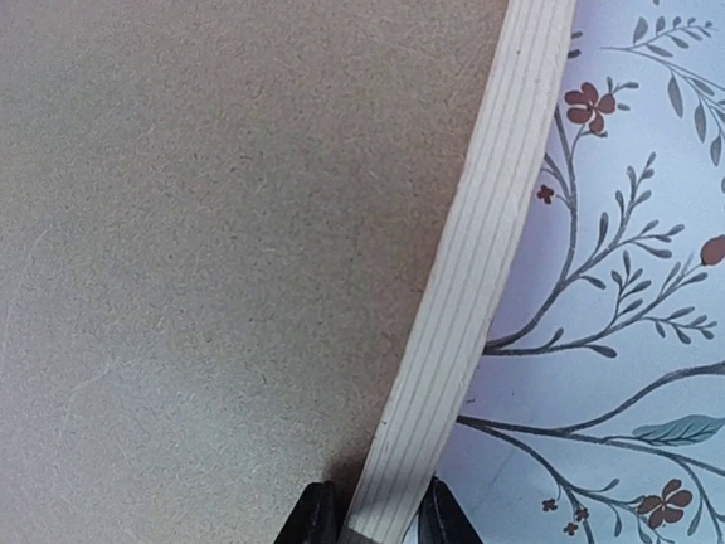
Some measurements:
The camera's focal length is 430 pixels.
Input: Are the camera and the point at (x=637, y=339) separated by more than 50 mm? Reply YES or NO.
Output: YES
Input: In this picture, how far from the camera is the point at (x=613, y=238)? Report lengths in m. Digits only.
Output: 0.088
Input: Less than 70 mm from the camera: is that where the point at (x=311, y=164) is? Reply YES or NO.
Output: NO
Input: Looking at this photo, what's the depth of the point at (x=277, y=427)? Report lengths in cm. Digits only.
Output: 10.0
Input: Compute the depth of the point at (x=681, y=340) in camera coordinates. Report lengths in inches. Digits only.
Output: 3.3
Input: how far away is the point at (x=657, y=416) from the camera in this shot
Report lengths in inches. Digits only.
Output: 3.3
